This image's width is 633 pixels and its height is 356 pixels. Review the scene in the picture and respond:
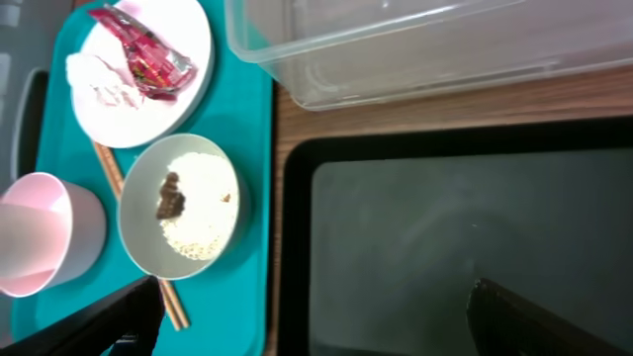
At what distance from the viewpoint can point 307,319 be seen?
0.26 meters

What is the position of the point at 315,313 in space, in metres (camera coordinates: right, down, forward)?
(0.001, 0.111, 0.260)

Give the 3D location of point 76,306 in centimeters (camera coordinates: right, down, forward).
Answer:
(-25.1, 13.7, 33.7)

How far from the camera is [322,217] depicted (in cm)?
27.1

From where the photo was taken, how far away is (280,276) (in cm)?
24.4

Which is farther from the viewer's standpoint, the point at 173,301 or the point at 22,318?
the point at 22,318

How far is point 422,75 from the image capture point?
0.847 feet

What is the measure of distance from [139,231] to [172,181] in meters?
0.05

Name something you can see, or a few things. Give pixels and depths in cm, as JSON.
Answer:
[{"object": "white paper wad", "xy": [94, 73], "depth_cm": 33.3}]

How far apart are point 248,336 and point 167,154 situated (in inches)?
7.03

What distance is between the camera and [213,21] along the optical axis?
0.35 meters

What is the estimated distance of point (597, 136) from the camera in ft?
0.69

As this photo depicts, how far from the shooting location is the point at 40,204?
1.108 ft

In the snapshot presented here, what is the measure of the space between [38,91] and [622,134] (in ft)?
1.87

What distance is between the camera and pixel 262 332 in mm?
258

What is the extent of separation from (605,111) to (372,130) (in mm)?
164

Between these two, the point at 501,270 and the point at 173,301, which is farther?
the point at 173,301

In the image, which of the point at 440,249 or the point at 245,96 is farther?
the point at 245,96
